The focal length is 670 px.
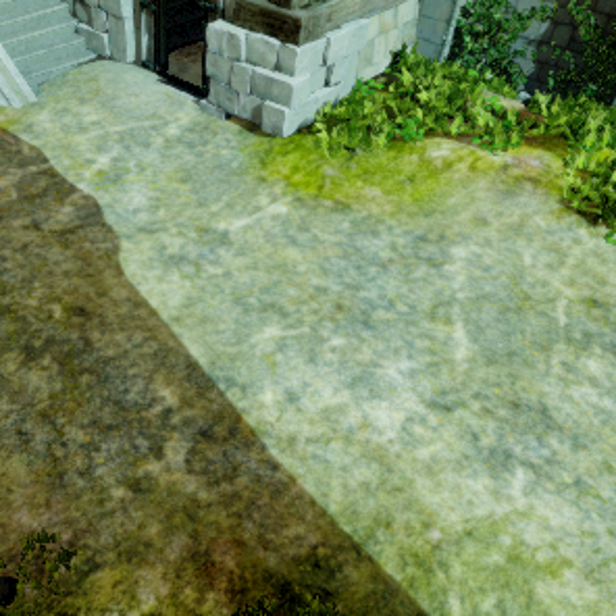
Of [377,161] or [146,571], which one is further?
[377,161]

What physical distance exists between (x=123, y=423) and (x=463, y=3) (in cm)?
1001

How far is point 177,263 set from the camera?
803 cm

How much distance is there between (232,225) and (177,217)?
0.74 metres

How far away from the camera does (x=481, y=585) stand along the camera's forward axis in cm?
559

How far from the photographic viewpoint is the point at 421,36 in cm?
1270

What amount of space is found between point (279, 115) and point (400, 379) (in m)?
4.78

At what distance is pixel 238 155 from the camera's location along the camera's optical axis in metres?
10.1

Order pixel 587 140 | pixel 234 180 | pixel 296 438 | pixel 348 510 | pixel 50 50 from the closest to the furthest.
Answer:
pixel 348 510 < pixel 296 438 < pixel 234 180 < pixel 587 140 < pixel 50 50

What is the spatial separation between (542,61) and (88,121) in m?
7.90

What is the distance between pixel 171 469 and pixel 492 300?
4.35 m

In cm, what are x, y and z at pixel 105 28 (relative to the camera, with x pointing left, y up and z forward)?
(370, 507, 1147)

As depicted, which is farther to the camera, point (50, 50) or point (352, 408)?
point (50, 50)

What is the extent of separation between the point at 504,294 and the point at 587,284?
3.33ft

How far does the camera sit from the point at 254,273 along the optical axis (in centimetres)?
808

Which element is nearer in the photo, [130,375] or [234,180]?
[130,375]

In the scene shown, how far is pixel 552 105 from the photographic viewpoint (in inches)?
447

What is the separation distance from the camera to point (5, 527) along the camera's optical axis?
5.36m

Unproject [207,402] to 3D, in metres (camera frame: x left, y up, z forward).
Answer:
(1.04, -0.94, 6.59)

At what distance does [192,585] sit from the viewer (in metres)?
5.21

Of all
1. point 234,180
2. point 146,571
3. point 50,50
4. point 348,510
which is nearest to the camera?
point 146,571

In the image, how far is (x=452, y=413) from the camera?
6.89 meters

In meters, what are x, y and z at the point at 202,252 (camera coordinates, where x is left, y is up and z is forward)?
(1.36, 0.70, 8.25)
